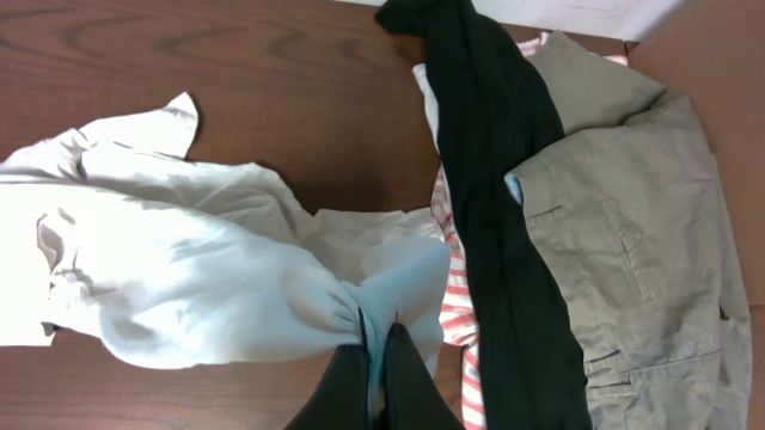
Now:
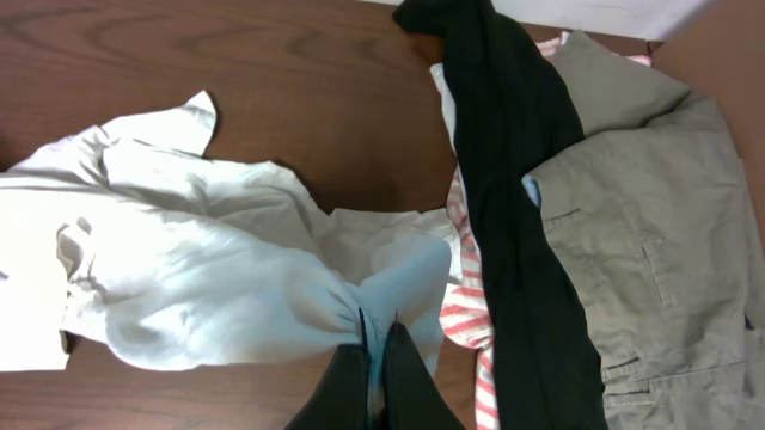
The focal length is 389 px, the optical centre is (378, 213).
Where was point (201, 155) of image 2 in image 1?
[183, 158]
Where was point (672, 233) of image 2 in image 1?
[650, 228]
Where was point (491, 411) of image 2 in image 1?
[478, 407]
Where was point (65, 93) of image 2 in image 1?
[41, 96]
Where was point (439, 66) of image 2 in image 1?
[421, 66]
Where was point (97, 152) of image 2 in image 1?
[75, 155]
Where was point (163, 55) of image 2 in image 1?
[143, 57]
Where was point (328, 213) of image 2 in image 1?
[312, 214]
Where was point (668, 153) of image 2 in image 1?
[645, 150]
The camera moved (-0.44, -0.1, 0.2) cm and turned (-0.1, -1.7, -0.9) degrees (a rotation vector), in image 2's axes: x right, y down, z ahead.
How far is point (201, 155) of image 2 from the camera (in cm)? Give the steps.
Same point in image 1: (183, 158)
Lens distortion: small
Without the rotation = (183, 158) rotated by (0.1, 1.7, 0.9) degrees = (198, 155)
Parallax in x = 198 - 201 = -3 px, too small to triangulate
Estimated depth ~ 44.4 cm
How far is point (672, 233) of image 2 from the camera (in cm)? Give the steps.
Same point in image 1: (650, 228)
Lens distortion: small
Without the rotation = (650, 228) rotated by (0.1, 1.7, 0.9) degrees = (667, 232)
Parallax in x = 667 - 672 = -5 px, too small to triangulate
Estimated depth ~ 44.4 cm
